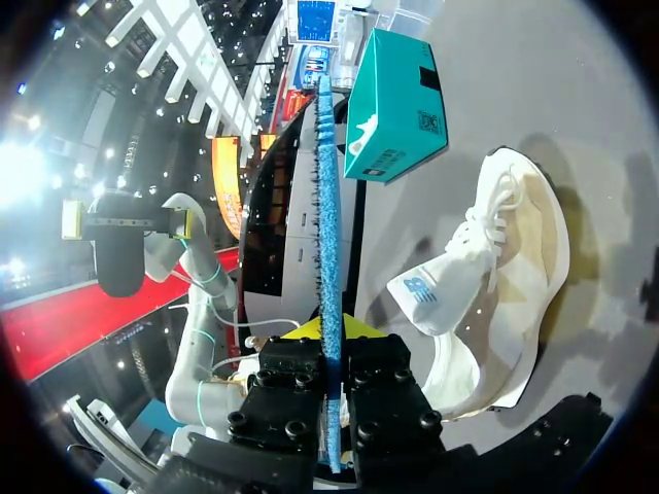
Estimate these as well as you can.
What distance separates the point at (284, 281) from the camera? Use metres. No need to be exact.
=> Approx. 2.6 metres
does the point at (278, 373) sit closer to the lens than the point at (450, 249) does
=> Yes
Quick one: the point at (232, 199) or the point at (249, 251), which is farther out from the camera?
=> The point at (232, 199)
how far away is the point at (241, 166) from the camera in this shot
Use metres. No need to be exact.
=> Approx. 5.9 metres
